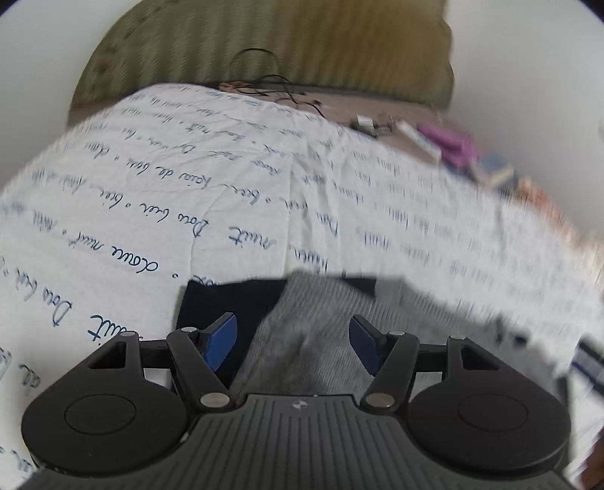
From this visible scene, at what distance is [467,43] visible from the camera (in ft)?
4.078

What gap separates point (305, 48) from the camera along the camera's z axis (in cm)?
73.7

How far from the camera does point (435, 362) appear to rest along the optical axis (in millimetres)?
88

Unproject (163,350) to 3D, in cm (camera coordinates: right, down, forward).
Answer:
(-4.9, 3.6, 9.0)

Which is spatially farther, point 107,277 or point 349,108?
point 349,108

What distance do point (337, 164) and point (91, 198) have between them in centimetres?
34.0

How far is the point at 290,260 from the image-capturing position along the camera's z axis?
266 mm

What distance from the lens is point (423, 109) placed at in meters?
1.297

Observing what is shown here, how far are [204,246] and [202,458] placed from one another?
0.733 feet

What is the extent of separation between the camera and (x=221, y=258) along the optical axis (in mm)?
244

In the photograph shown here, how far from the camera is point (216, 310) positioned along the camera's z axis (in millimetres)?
197

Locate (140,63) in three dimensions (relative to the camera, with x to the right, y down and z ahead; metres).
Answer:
(-0.379, -0.455, 0.482)

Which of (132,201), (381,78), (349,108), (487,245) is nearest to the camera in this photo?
(132,201)

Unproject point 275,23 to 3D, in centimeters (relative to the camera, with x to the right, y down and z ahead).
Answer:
(-6.4, -65.8, 61.2)

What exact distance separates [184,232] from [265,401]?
0.223 metres

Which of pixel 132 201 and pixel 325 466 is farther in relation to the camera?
pixel 132 201

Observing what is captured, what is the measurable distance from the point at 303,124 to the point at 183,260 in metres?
0.357

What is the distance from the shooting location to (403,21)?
837mm

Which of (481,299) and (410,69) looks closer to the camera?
(481,299)

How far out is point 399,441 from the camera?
0.044 meters

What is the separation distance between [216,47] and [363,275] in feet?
2.291

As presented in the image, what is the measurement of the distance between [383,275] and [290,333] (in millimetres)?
139

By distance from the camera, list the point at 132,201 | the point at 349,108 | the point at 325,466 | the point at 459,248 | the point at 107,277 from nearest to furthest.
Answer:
1. the point at 325,466
2. the point at 107,277
3. the point at 132,201
4. the point at 459,248
5. the point at 349,108
